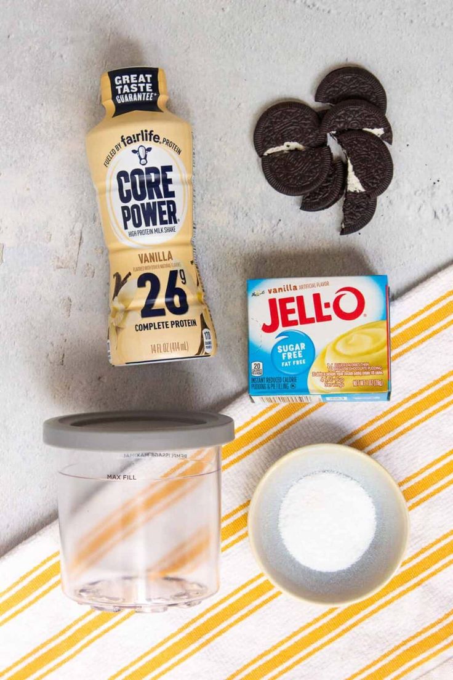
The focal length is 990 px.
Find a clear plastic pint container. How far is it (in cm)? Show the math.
Pixel: (140, 507)
Opposite edges: (138, 610), (141, 411)
Size in pixels = sqrt((141 - 138)^2 + (610 - 411)^2) = 199 px
True size: about 11.7 cm
Depth = focal length * true size / size in pixels = 990 * 11.7 / 199 = 58.2 cm
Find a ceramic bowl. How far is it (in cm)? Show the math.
Pixel: (371, 558)
Opposite edges: (268, 470), (388, 580)
Size in pixels = sqrt((388 - 268)^2 + (580 - 470)^2) = 163 px
True size: about 10.3 cm
Depth = focal length * true size / size in pixels = 990 * 10.3 / 163 = 62.6 cm
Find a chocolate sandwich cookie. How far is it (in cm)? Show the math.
Pixel: (356, 119)
Opposite edges: (324, 115), (389, 124)
Size in pixels = sqrt((389 - 324)^2 + (124 - 115)^2) = 66 px
True size: about 4.2 cm
Depth = focal length * true size / size in pixels = 990 * 4.2 / 66 = 63.0 cm
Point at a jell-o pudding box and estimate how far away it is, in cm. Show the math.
Pixel: (319, 339)
Opposite edges: (248, 341), (388, 335)
Size in pixels = sqrt((388 - 248)^2 + (341 - 335)^2) = 140 px
True size: about 8.6 cm
Depth = focal length * true size / size in pixels = 990 * 8.6 / 140 = 60.8 cm
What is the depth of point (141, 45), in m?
0.641
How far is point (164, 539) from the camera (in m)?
0.580
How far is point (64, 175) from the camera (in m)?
0.644
